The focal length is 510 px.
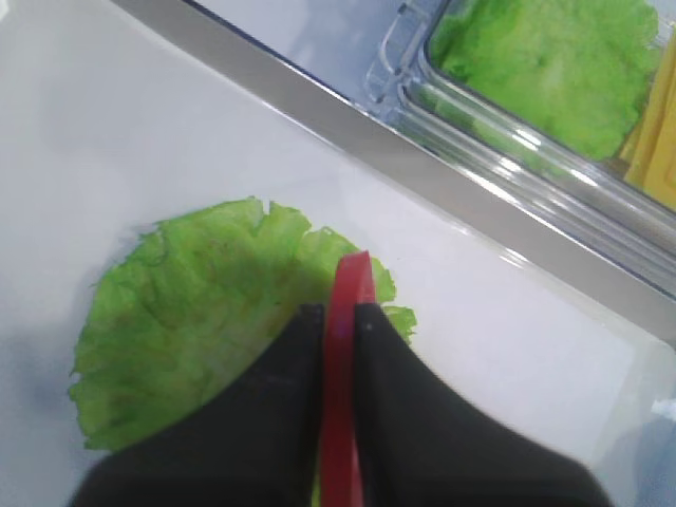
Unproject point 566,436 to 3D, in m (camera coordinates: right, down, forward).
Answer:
(0.097, 0.085, 0.223)

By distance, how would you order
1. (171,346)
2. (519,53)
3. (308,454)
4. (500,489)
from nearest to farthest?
(500,489)
(308,454)
(171,346)
(519,53)

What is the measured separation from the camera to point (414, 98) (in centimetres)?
17.4

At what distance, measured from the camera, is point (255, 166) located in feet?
0.700

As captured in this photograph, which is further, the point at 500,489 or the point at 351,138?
the point at 351,138

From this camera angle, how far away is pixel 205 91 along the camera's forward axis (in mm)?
214

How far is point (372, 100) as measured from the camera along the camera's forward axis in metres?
0.198

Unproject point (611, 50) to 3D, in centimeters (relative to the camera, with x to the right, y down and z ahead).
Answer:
(11.4, -7.9, 22.0)

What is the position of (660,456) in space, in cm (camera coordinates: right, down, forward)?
(14.1, 9.7, 22.9)

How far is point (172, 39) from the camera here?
21.2cm

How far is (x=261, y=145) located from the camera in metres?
0.215

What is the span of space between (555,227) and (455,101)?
0.254 feet

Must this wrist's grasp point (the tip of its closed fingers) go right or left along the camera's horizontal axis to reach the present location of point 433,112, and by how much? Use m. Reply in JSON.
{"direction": "right", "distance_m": 0.032}

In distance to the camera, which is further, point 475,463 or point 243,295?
point 243,295

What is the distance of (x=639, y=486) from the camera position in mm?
225

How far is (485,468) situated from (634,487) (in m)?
0.220

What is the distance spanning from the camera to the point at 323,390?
0.113 meters

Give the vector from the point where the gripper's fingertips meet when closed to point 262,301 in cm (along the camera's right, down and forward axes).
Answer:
(-2.8, -0.2, 6.5)

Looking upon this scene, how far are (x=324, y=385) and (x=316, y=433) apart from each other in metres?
0.012

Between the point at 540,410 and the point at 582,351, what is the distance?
0.033 m

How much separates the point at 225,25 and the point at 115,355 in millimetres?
123

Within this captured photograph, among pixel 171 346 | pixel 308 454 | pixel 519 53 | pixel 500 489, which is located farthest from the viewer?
pixel 519 53

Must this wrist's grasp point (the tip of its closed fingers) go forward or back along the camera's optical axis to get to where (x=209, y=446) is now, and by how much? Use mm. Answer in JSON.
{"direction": "back", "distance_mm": 62}

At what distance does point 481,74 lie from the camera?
0.191m

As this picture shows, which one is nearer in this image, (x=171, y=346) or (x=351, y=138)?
(x=171, y=346)

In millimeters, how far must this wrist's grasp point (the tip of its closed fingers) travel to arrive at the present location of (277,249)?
74

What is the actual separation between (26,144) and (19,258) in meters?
0.044
